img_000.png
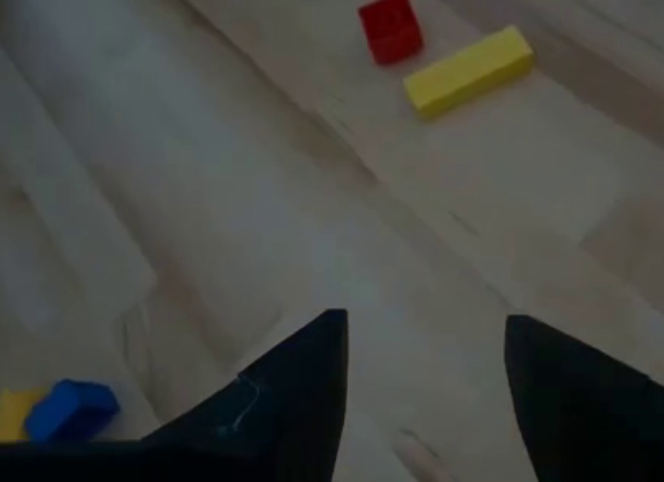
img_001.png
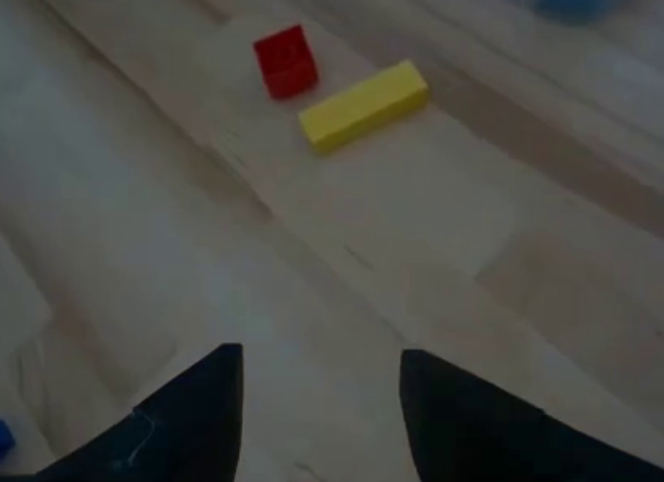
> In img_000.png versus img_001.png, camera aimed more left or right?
left
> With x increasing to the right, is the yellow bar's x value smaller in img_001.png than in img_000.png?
yes
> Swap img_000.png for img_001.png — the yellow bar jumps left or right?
left
